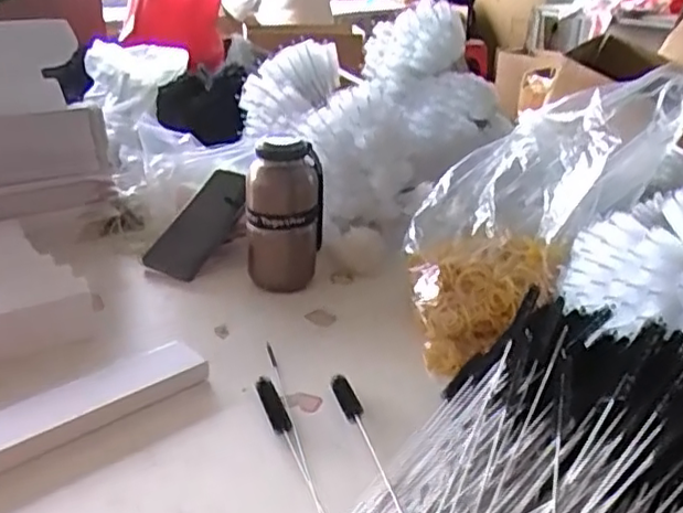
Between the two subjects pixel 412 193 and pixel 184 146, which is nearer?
pixel 412 193

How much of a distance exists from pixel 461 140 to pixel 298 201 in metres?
0.225

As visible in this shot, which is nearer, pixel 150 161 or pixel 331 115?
pixel 331 115

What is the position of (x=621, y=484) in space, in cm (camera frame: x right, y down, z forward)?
(15.4, 12.5, 39.2)

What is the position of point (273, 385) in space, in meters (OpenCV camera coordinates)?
(-0.057, 0.108, 0.589)

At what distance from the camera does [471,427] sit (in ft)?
1.507

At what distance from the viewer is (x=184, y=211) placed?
84.5 cm

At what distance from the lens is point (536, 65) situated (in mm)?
2669

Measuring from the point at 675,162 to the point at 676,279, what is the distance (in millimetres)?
411

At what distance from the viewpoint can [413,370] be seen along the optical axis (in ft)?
2.046

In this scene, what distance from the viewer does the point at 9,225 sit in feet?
2.499

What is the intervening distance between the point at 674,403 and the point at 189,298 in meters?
0.474

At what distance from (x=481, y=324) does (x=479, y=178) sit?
0.164m

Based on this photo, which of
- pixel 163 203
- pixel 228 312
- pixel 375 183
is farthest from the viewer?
pixel 163 203

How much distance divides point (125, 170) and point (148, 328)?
0.996 feet

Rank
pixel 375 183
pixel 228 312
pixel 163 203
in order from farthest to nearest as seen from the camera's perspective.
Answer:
pixel 163 203 > pixel 375 183 > pixel 228 312

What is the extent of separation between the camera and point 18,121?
78.5 centimetres

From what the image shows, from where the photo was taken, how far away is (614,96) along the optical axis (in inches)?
25.26

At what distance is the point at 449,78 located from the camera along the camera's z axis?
878 mm

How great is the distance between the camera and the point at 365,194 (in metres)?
0.797

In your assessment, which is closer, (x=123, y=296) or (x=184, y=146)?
(x=123, y=296)

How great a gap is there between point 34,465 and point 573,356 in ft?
1.274

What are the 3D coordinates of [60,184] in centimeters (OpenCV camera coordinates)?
(-32.8, -8.4, 82.1)
